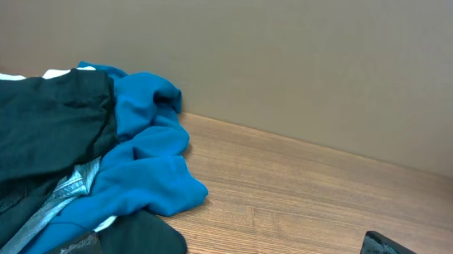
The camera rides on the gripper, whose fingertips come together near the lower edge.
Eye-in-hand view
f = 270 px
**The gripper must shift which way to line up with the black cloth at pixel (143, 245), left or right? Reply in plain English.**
To reach the black cloth at pixel (143, 245), the hand has to go left.

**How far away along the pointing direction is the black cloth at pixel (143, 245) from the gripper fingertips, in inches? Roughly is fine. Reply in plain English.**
Only counting the approach direction, the black cloth at pixel (143, 245) is forward of the fingertip plane by 5 in.

